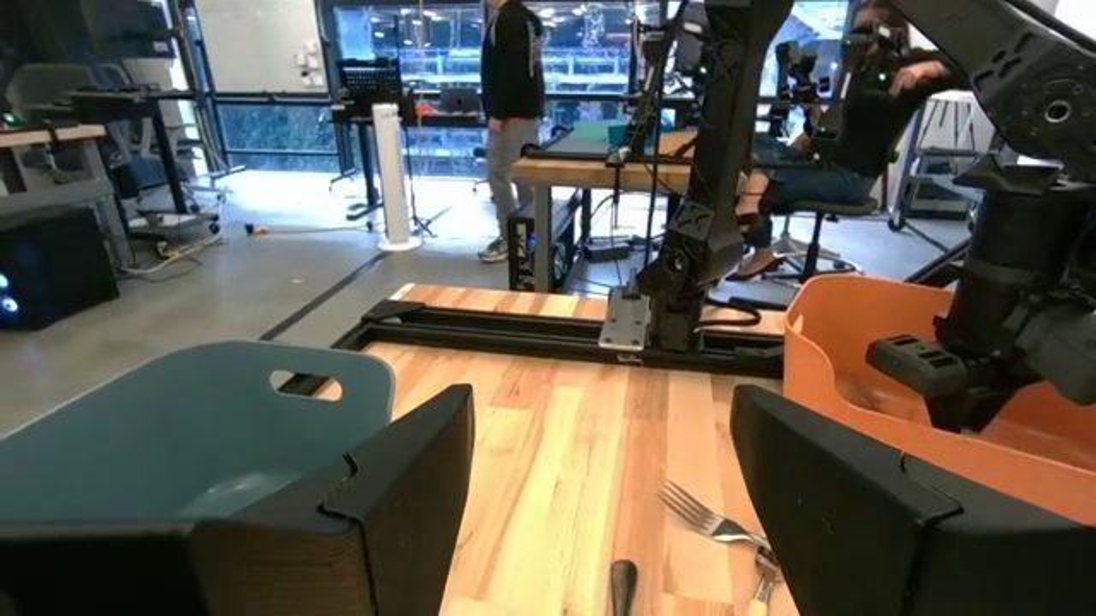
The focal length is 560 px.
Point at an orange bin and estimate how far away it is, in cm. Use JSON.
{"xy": [884, 307], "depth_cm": 51.7}
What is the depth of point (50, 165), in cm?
273.3
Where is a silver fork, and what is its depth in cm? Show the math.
Location: (721, 529)
Opposite edges: (659, 491), (743, 541)
Apparent size = sqrt((743 - 659)^2 + (541 - 491)^2) = 98 px
Real size: about 6.9 cm
Depth = focal length * real size / apparent size = 560 * 6.9 / 98 = 39.4 cm
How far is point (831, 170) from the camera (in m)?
2.024
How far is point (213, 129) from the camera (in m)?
4.466
